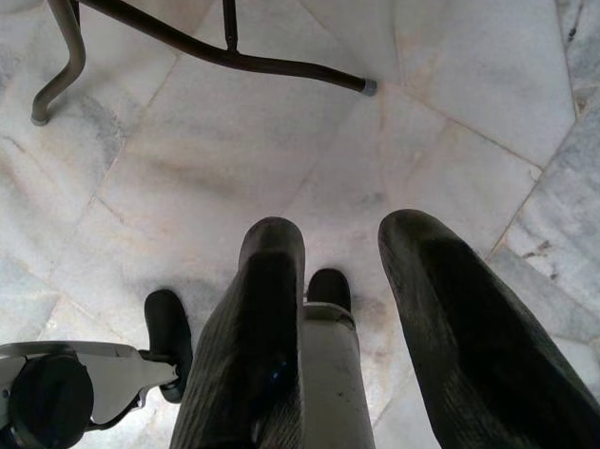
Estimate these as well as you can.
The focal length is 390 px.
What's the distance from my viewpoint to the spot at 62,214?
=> 71.1 cm
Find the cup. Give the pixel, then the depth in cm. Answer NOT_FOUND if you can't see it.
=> NOT_FOUND
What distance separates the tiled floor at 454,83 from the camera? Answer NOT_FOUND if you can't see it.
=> 63.4 cm
